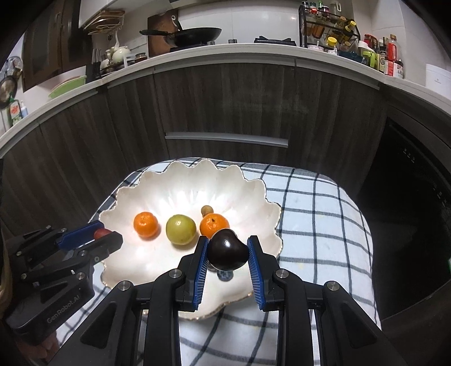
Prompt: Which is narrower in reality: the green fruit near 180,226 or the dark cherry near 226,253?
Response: The dark cherry

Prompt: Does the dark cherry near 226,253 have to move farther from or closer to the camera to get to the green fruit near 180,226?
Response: Farther

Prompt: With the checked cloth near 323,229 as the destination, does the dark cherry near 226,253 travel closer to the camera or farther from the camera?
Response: Farther

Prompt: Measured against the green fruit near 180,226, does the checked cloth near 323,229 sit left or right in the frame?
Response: Right

